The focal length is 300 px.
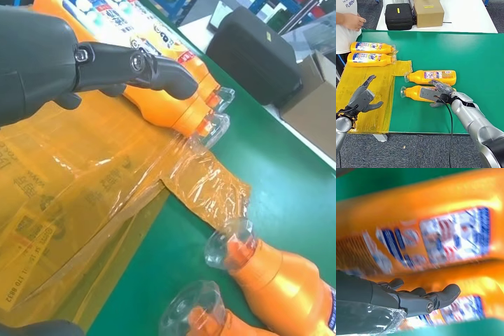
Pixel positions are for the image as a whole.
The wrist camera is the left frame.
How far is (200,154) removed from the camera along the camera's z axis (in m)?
0.462

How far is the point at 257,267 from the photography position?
32.0 cm

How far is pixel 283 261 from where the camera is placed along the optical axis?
32.9 cm

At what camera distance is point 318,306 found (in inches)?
12.32

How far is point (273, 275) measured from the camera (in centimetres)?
31.9

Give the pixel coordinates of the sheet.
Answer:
[58, 203]
